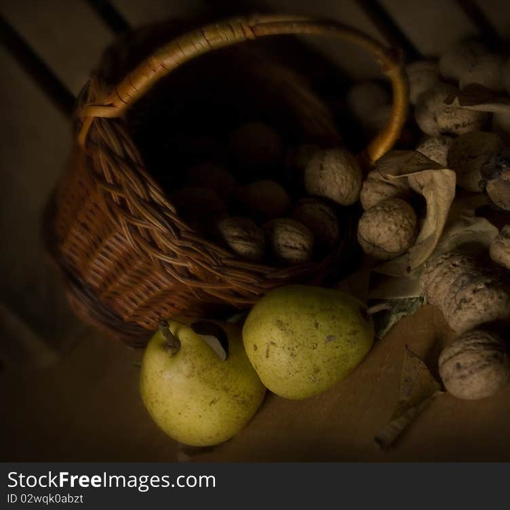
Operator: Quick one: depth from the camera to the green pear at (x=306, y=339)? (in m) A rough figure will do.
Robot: Roughly 0.55 m.
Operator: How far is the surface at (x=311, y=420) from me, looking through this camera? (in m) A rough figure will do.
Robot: Roughly 0.57 m.
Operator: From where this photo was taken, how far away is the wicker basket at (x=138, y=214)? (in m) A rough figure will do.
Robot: Roughly 0.56 m.
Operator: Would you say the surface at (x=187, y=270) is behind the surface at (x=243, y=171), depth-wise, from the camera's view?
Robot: No.
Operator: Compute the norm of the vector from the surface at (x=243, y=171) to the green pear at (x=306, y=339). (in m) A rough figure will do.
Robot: Roughly 0.18 m.
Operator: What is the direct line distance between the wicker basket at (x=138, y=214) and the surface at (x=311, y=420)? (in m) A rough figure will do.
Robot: Roughly 0.15 m.
